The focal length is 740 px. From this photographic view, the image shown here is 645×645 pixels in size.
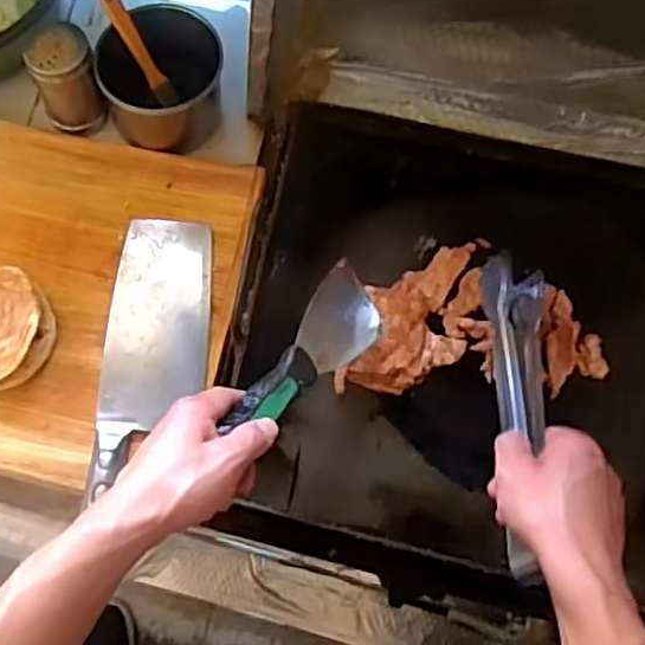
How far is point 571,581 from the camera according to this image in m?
0.459

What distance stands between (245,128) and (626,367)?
1.424 ft

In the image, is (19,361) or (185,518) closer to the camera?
(185,518)

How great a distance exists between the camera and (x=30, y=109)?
0.775 metres

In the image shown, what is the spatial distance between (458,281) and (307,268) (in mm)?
146

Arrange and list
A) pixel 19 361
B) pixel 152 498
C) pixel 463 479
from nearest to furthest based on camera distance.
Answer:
pixel 152 498, pixel 19 361, pixel 463 479

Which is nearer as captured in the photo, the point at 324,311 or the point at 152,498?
the point at 152,498

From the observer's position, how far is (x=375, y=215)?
742 millimetres

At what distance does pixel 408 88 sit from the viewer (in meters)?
0.816

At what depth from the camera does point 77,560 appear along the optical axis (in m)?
0.416

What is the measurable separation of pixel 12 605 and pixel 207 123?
0.502m

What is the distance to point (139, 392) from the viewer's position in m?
0.641

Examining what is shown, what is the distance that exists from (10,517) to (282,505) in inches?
18.09

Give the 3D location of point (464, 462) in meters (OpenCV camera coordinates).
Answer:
(0.122, 0.122, 0.684)

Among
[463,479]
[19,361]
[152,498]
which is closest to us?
[152,498]

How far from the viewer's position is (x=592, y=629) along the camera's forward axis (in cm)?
44.2

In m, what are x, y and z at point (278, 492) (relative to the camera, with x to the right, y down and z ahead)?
(-0.041, 0.148, 0.659)

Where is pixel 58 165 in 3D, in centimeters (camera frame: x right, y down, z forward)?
(-26.9, -16.0, 71.2)

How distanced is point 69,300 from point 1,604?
0.324 m

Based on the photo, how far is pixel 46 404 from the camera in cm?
63.5

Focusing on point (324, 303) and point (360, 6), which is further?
point (360, 6)

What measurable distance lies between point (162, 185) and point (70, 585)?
0.417 meters

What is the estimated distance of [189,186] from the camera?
2.359 ft
